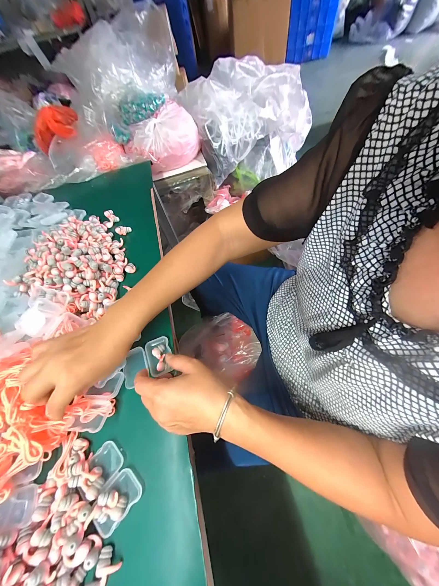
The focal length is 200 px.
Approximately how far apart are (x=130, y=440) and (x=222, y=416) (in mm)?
146

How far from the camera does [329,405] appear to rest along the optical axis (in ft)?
0.920

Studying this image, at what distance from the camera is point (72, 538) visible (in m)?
0.214

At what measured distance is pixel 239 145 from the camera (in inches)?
27.68

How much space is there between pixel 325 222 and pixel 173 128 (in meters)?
0.633

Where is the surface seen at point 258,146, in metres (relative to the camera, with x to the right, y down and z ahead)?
(0.149, -0.555, 0.766)

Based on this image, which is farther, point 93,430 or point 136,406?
point 136,406

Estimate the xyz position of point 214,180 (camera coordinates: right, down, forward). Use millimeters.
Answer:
(-19, -402, 728)

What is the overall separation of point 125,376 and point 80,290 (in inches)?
6.99

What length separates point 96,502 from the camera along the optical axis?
228mm

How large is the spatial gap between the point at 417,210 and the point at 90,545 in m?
0.443

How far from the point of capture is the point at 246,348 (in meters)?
0.524

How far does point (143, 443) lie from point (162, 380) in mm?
104

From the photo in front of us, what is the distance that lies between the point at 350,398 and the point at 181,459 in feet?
0.707

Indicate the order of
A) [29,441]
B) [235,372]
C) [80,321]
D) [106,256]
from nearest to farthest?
1. [29,441]
2. [80,321]
3. [106,256]
4. [235,372]

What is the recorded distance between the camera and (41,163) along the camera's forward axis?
63.4 centimetres

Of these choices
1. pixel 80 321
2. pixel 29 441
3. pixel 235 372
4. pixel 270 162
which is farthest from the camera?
pixel 270 162

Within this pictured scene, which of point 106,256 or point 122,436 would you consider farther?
point 106,256

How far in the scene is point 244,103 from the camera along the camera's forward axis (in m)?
0.681

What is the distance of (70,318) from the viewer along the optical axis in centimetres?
32.6

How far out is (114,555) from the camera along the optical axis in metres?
0.217

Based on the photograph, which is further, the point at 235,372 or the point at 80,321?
the point at 235,372

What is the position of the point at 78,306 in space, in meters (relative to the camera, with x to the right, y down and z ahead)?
(-0.245, 0.023, 0.350)
